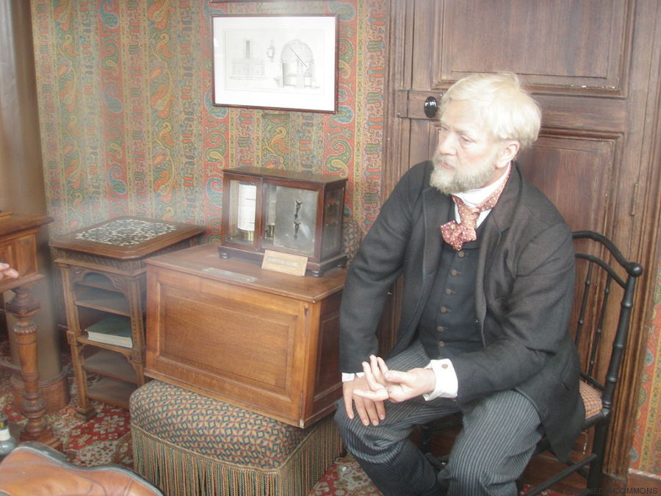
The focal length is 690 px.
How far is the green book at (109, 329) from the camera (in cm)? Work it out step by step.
Edges: (85, 329), (132, 339)
True span ≈ 22.0 cm
Span in the image = √((132 − 85)² + (339 − 329)²) = 48 px
Depth = focal length × true span / span in the image = 690 × 22.0 / 48 = 316.2 cm
